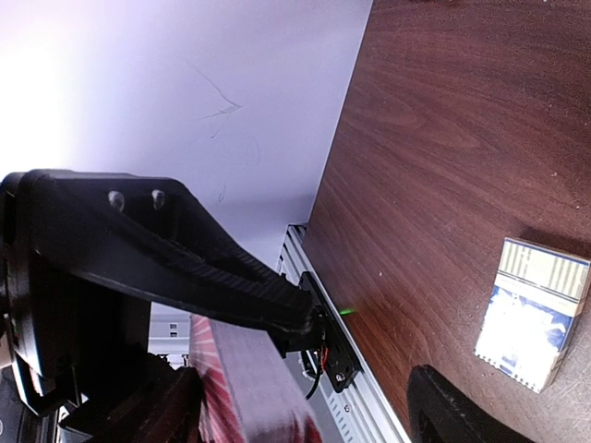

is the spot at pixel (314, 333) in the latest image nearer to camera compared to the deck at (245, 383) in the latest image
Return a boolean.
False

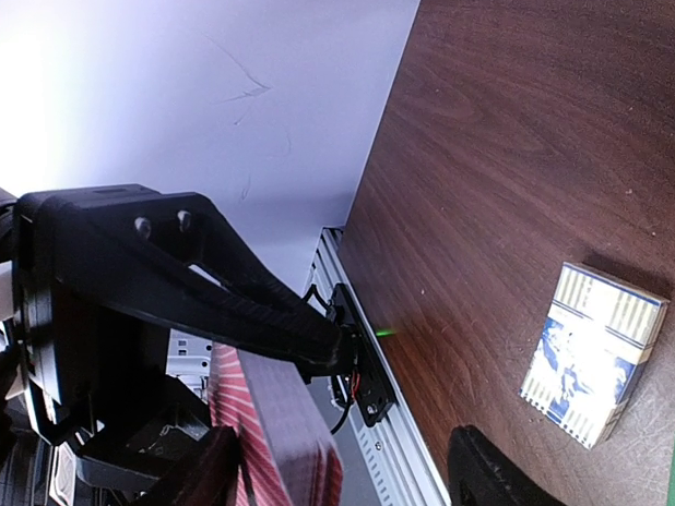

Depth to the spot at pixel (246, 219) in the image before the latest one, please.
It's roughly 22.8 in from the lens.

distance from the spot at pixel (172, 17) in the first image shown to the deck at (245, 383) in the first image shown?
Approximately 18.5 in.

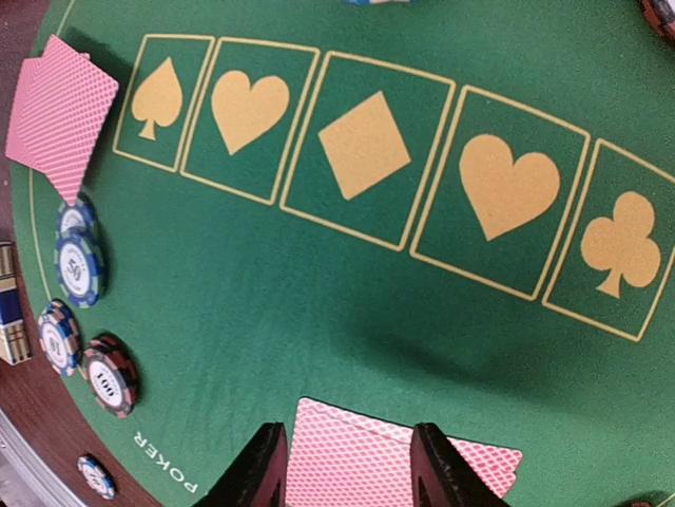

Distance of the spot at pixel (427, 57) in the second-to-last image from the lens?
That's 14.0 in.

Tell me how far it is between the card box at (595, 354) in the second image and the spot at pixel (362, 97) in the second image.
approx 16.9 in

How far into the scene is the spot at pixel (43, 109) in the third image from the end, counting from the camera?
14.2 in, roughly.

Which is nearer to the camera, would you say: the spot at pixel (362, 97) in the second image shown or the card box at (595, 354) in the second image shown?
The nearer one is the card box at (595, 354) in the second image shown.

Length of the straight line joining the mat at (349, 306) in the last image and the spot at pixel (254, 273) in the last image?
Approximately 1.4 in.

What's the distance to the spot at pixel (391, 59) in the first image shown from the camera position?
It's 13.2 in away.

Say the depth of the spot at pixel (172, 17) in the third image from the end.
It's roughly 14.0 in from the lens.

